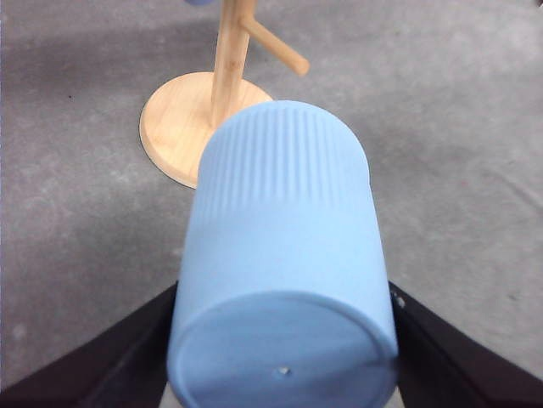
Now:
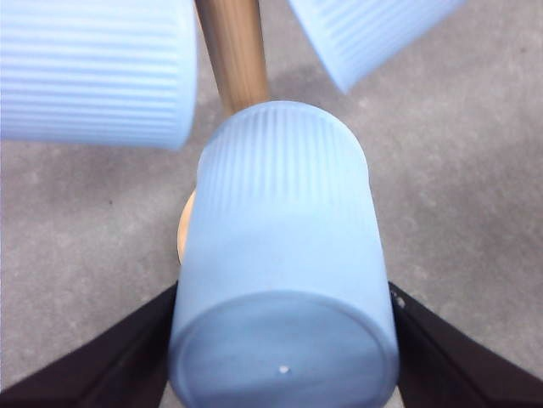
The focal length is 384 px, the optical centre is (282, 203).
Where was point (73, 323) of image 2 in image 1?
[44, 188]
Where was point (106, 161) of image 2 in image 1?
[61, 63]
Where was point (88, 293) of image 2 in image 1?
[56, 166]
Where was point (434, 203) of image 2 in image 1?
hidden
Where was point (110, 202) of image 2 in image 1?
[70, 96]
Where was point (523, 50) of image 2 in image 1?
[398, 33]
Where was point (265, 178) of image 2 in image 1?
moved
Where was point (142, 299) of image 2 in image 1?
[111, 173]
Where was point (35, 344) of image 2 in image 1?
[5, 204]
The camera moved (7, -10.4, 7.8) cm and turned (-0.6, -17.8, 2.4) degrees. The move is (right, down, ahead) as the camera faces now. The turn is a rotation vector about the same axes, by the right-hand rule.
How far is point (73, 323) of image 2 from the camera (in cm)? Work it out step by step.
Match in image 1: (44, 188)
Lens distortion: small
With the camera's turn undone = (44, 188) rotated by (0.6, 17.8, -2.4) degrees = (186, 192)
Parallax in y = 192 - 323 = -131 px
Pixels from centre = 192 - 203 = -11 px
Depth = (focal length · move down - pixels from centre · move ahead) / parallax = (384 · (-10.4) - (-11) · 7.8) / (-131) = (-3993.6 - (-85.8)) / (-131) = -3907.8 / (-131) = 29.8 cm
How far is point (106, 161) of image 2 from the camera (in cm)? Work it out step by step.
Match in image 1: (61, 63)
Lens distortion: small
With the camera's turn undone = (61, 63) rotated by (0.6, 17.8, -2.4) degrees = (194, 81)
Parallax in x = 194 - 106 = 88 px
Pixels from centre = 194 - 282 = -88 px
Depth = (focal length · move right - pixels from centre · move ahead) / parallax = (384 · 7 - (-88) · 7.8) / 88 = (2688 - (-686.4)) / 88 = 3374.4 / 88 = 38.3 cm
